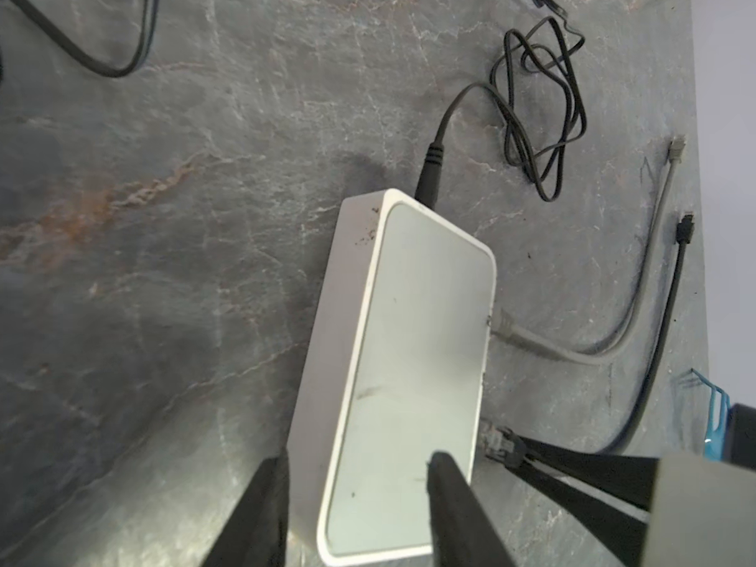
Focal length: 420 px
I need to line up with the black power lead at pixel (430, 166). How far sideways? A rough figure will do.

right: 3 centimeters

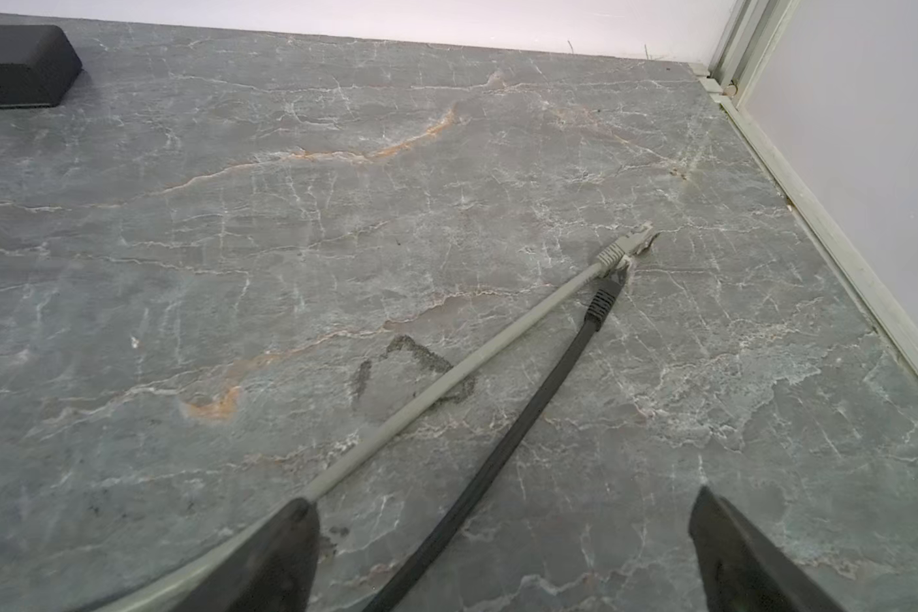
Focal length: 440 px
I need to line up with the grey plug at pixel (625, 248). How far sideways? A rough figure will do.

right: 6 centimeters

